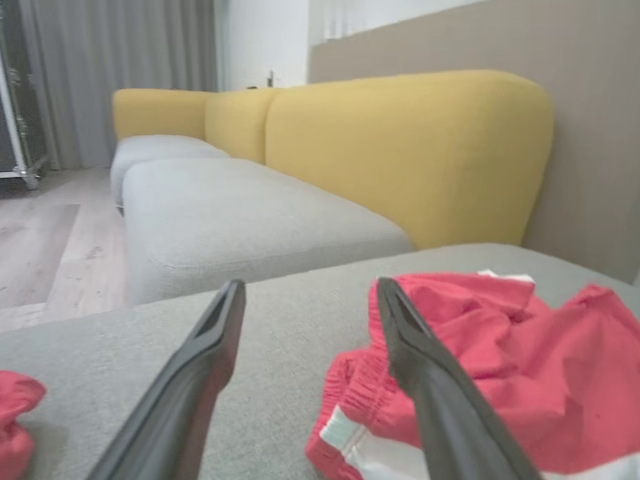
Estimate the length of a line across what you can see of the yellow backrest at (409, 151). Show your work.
Physical span ~ 42.8 cm
Edges: (406, 75), (414, 244)
Span in the image = sqrt((414 - 406)**2 + (244 - 75)**2) = 169 px
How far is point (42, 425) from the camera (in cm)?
20.1
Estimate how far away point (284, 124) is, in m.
1.360
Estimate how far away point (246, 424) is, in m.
0.210
